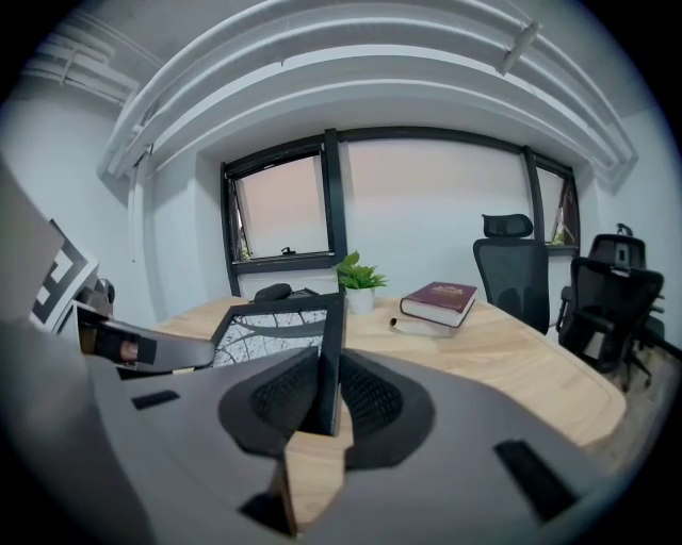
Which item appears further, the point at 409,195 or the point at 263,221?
the point at 263,221

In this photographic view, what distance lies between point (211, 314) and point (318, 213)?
90.7 centimetres

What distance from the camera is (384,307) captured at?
58.2 centimetres

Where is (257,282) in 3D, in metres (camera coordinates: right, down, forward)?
(-0.619, 0.082, 1.204)

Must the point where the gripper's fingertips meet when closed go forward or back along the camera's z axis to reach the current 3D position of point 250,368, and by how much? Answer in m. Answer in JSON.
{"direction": "back", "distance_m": 0.035}

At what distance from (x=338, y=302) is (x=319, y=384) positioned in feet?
0.216

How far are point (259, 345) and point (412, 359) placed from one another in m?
0.303

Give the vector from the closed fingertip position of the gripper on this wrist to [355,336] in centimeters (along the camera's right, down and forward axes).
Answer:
(6.0, 12.0, 30.4)

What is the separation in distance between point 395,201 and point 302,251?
0.755 metres

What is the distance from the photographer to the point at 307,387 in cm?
9.0

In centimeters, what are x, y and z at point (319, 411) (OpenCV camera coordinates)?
(-1.1, 9.3, 8.8)

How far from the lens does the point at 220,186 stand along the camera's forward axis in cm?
102.6

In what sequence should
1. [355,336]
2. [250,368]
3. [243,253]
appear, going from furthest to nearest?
[243,253] > [355,336] > [250,368]

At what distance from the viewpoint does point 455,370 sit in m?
0.232

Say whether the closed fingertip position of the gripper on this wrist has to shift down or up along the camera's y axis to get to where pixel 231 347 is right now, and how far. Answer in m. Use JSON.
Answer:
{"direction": "down", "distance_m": 0.021}

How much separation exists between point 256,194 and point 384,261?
111.4 centimetres

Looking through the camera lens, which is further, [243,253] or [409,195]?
[243,253]

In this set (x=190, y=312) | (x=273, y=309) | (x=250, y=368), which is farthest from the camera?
(x=190, y=312)

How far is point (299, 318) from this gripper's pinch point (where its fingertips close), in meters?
0.040

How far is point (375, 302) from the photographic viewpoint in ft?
2.078

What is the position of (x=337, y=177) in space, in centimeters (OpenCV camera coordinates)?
(1.1, -59.1, 91.6)

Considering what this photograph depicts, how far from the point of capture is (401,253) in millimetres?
1016

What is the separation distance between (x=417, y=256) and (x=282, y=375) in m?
1.104

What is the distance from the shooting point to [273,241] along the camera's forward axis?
4.026 ft

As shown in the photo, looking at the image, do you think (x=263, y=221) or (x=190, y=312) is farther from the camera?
(x=263, y=221)

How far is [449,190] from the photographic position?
0.898m

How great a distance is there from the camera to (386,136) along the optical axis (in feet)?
2.909
